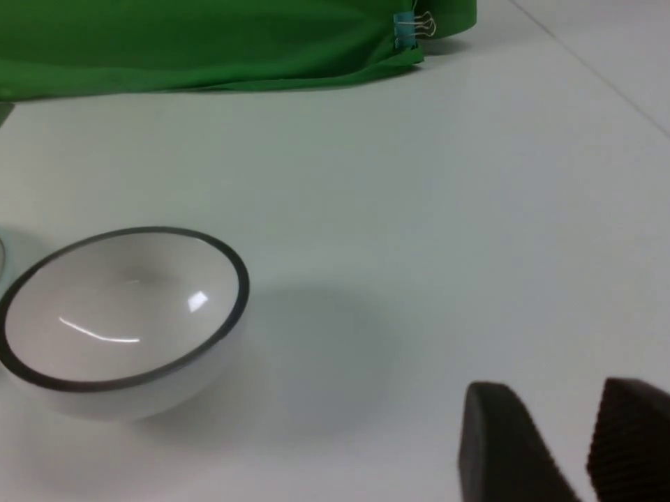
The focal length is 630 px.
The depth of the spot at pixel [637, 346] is 13.0 inches.
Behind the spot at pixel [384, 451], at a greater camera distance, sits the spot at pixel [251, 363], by 1.8 inches.
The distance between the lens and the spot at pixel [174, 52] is 24.1 inches.
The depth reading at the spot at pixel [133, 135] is 21.7 inches.
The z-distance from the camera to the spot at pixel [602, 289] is 14.4 inches.
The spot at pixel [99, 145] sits 21.2 inches from the camera.
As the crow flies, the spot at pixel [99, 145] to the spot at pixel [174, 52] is 5.3 inches.
